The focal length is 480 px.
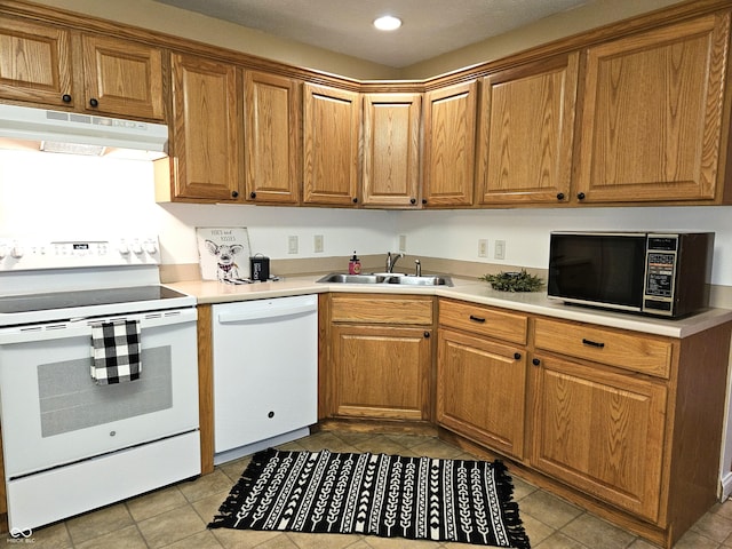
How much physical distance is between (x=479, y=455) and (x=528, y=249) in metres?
1.22

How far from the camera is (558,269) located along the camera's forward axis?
225 cm

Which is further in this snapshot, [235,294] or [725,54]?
[235,294]

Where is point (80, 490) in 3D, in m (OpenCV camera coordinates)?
(-1.20, 0.91, 2.03)

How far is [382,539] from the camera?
195cm

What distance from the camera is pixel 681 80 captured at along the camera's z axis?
1935 millimetres

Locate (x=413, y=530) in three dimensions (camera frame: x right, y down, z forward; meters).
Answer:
(0.20, 1.06, 2.00)

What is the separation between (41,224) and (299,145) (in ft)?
4.57

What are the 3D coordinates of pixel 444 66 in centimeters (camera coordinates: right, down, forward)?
(54, -144, 334)

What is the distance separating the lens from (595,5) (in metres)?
2.52

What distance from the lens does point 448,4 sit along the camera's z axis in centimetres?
257

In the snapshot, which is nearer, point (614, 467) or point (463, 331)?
point (614, 467)

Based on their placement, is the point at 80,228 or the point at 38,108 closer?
the point at 38,108

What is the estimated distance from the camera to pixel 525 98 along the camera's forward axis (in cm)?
250

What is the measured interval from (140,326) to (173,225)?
86 centimetres

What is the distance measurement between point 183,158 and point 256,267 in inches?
29.9

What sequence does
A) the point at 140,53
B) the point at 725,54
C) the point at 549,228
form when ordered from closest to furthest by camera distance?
the point at 725,54, the point at 140,53, the point at 549,228

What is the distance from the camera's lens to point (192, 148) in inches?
98.0

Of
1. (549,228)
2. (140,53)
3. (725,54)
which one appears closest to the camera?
(725,54)

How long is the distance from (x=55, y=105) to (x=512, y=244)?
97.9 inches

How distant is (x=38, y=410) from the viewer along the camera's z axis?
6.29ft

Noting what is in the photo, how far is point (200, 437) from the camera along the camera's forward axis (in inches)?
93.1

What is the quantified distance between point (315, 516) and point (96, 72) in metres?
2.20
